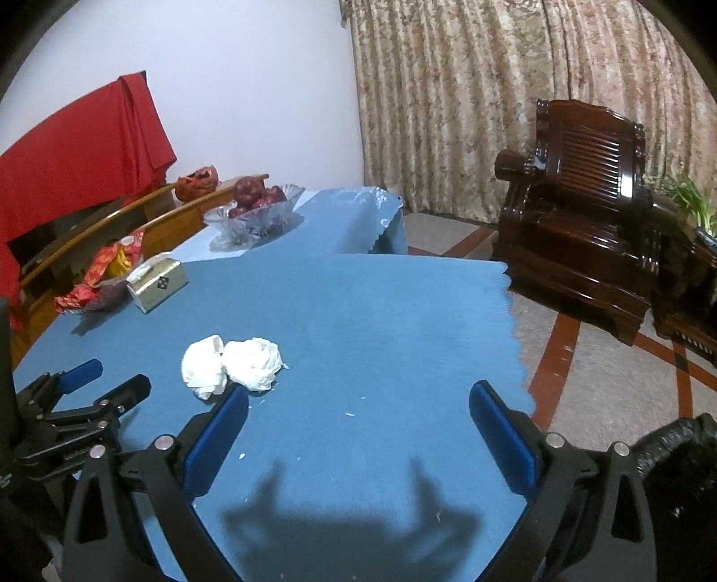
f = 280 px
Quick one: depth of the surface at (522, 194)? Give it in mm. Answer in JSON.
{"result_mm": 961}
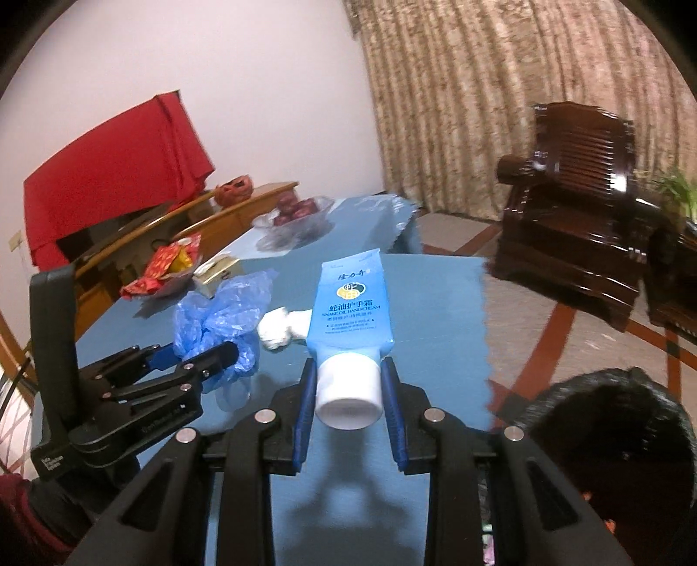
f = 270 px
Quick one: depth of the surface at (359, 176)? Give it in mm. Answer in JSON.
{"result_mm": 2319}
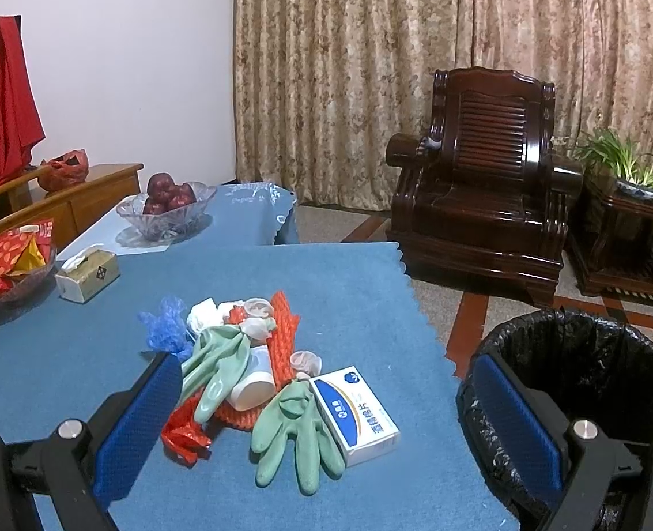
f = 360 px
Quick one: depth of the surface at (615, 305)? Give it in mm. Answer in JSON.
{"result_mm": 1253}
